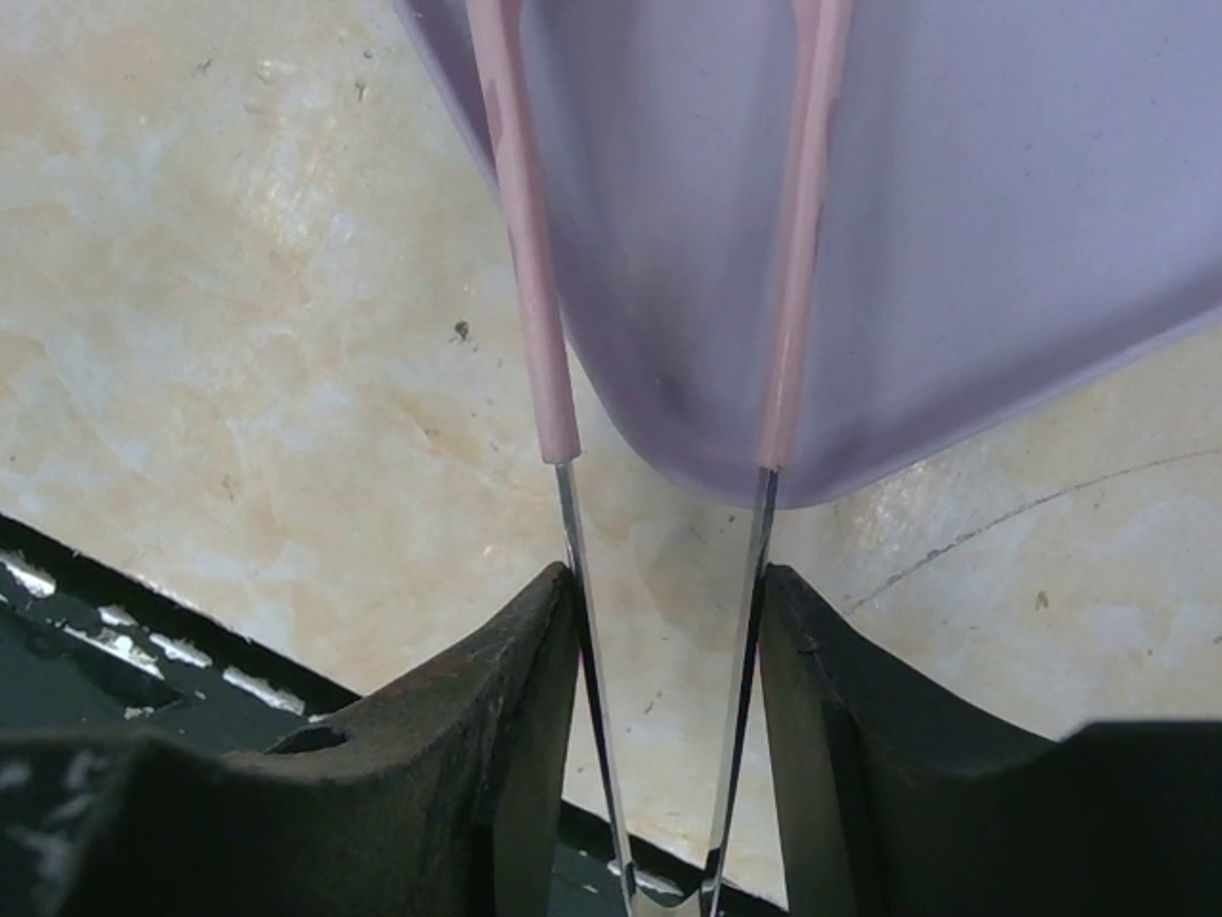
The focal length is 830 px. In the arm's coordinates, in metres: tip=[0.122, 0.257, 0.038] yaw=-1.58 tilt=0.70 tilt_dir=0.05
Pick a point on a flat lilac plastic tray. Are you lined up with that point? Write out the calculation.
Flat lilac plastic tray: pixel (1127, 191)
Spot straight below the gripper: (682, 538)
Offset right in the image ≈ 0.085 m
Offset up in the image ≈ 0.071 m
Image right, in the arm's axes = (cos(yaw), sin(yaw)) = (cos(-1.58), sin(-1.58)) = (-0.009, -1.000)
Image up, in the arm's axes = (-sin(yaw), cos(yaw)) = (1.000, -0.009)
Move = offset right * image right + offset up * image up = 0.085 * (-0.009, -1.000) + 0.071 * (1.000, -0.009) = (0.070, -0.086) m
Goal = tip + move = (0.122, 0.257) + (0.070, -0.086) = (0.192, 0.171) m
Distance to move = sqrt(0.070^2 + (-0.086)^2) = 0.111 m
Lined up (within 0.02 m)? 0.111 >= 0.02, so no
